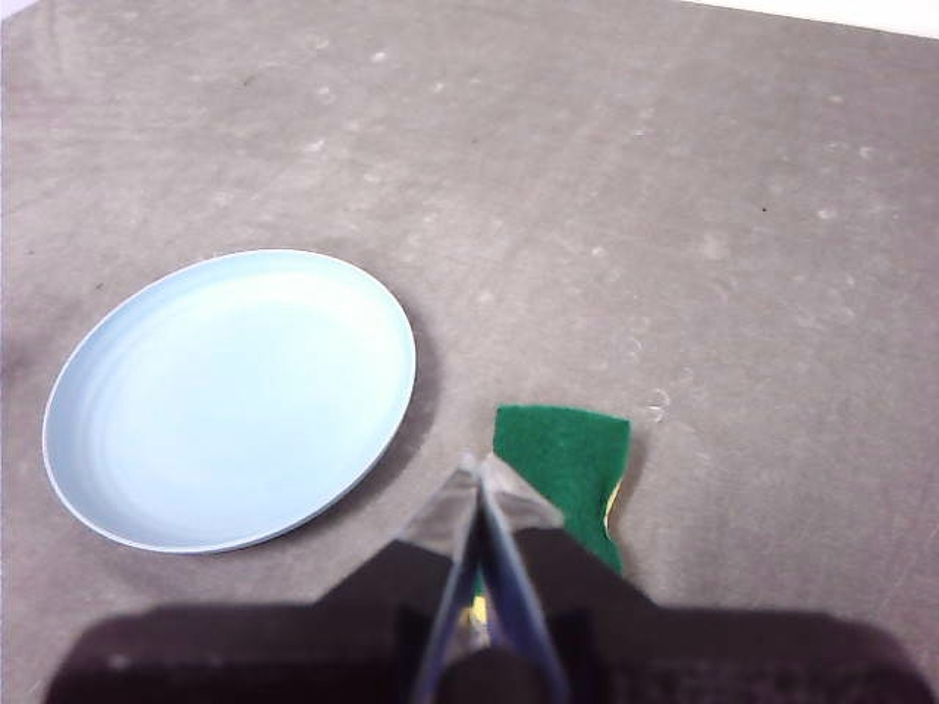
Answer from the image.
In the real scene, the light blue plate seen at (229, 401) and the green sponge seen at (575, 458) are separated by 20.0 centimeters, point to point.
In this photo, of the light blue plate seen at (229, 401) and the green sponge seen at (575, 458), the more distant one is the light blue plate.
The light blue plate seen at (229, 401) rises 3.2 centimeters from the tabletop.
